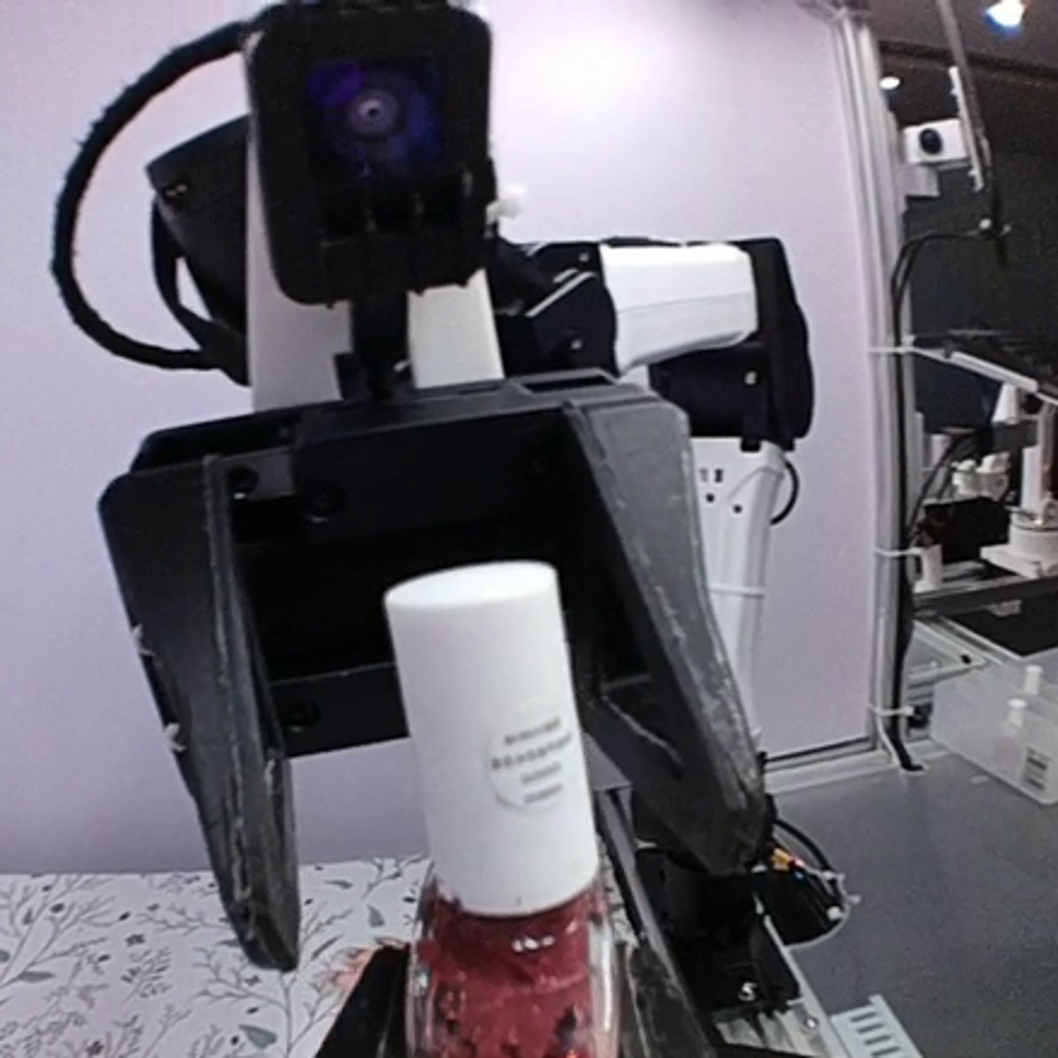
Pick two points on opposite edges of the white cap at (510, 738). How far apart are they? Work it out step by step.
Real span ~ 1.5 cm
Endpoints: (415, 754), (579, 727)
Apparent span = sqrt((579 - 415)**2 + (754 - 727)**2) = 166 px
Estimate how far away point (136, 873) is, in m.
0.722
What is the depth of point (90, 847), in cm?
71.3
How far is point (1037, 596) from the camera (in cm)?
110.4
